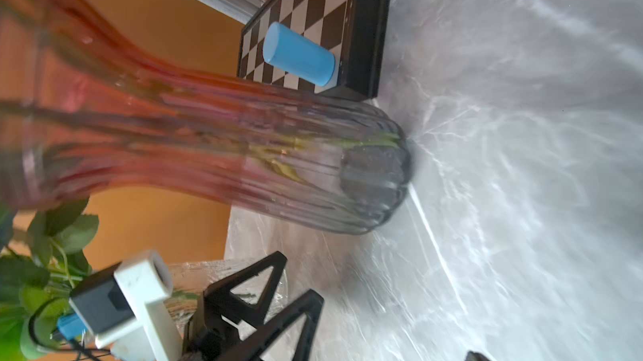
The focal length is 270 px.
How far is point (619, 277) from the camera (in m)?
0.12
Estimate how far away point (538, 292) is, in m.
0.15
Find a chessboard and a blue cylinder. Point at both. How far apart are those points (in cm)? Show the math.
Chessboard: at (337, 12), depth: about 24.6 cm
Blue cylinder: at (294, 53), depth: about 22.1 cm
Gap in the image plane: about 6.1 cm
Depth gap = 24.6 - 22.1 = 2.5 cm
Distance = sqrt(gap in the image plane^2 + depth gap^2) = sqrt(6.1^2 + 2.5^2) = 6.6 cm
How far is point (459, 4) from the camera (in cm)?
19.3
